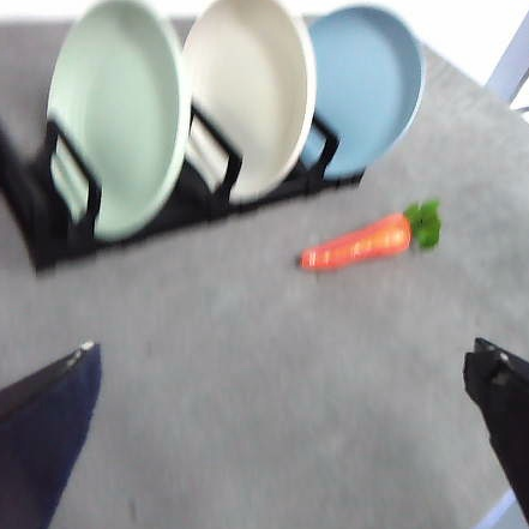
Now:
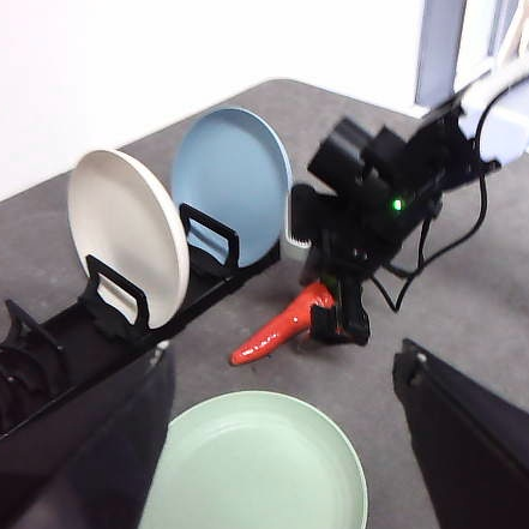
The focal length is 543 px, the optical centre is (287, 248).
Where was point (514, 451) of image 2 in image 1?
on the gripper
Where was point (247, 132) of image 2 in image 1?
[387, 41]
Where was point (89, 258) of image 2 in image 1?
[191, 102]
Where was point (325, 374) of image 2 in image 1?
[386, 305]
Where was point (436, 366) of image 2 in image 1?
on the gripper
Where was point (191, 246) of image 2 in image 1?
hidden
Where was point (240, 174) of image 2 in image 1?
[359, 82]
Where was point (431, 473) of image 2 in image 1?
on the gripper
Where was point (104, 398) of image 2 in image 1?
on the gripper
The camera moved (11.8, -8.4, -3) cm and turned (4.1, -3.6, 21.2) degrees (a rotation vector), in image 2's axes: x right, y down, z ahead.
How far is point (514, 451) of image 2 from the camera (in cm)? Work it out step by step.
Same point in image 1: it moves with the camera, so can't triangulate
Depth ≈ 8.4 cm
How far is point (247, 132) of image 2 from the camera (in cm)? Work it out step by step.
Same point in image 1: (387, 41)
Lens distortion: small
Corrected for the turn = (387, 41) rotated by (-4.1, 3.6, -21.2) degrees = (345, 54)
Parallax in x = 345 − 247 = 98 px
Pixels from centre = 345 − 287 = 58 px
Depth = (focal length × move right − pixels from centre × move ahead) ÷ parallax = (543 × 11.8 − 58 × (-3)) ÷ 98 = (6407.4 − (-174)) ÷ 98 = 6581.4 ÷ 98 = 67.2 cm
